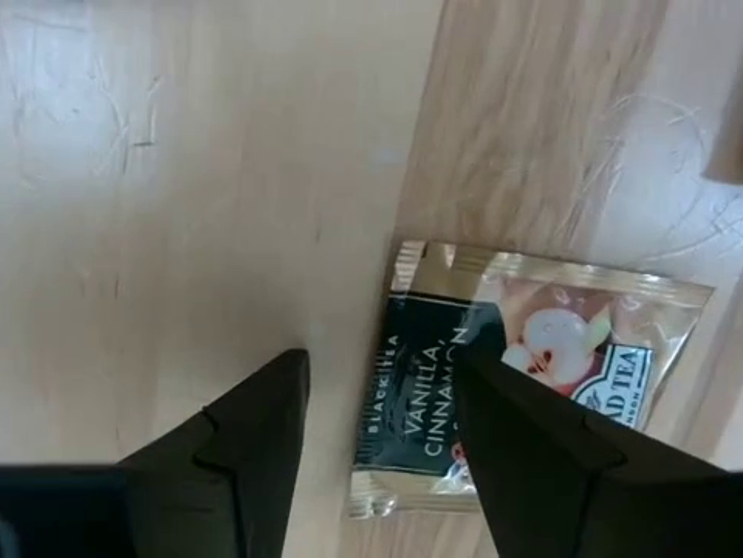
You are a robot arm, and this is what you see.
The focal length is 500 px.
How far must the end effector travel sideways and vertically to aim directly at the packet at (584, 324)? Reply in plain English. Approximately 43 millimetres right and 11 millimetres up.
